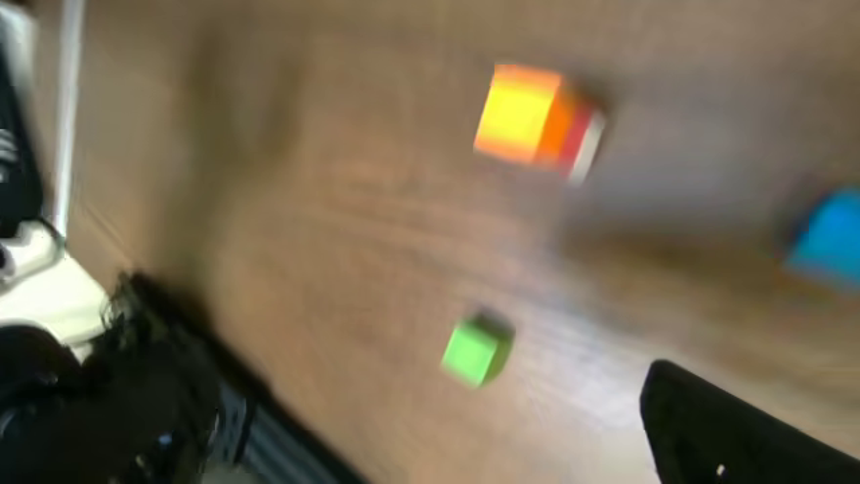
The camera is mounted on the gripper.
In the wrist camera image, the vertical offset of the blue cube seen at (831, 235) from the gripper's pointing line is 5mm up.
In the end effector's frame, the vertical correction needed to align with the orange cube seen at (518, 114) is 39mm up.
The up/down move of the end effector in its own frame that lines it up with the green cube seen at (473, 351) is 84mm down.
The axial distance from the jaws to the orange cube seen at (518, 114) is 99mm.
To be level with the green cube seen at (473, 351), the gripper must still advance 105mm.
